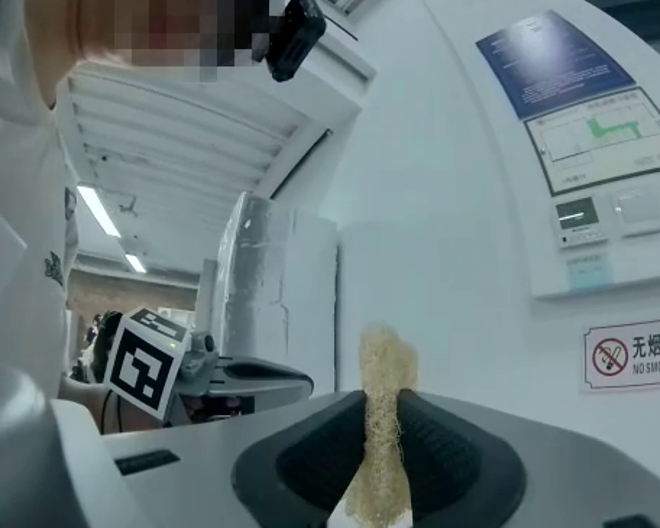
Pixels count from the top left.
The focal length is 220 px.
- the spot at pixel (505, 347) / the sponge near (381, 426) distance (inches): 15.5
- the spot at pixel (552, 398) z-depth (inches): 8.4
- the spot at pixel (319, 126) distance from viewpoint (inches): 49.9
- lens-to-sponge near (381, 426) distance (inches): 3.5
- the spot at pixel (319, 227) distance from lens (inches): 31.6
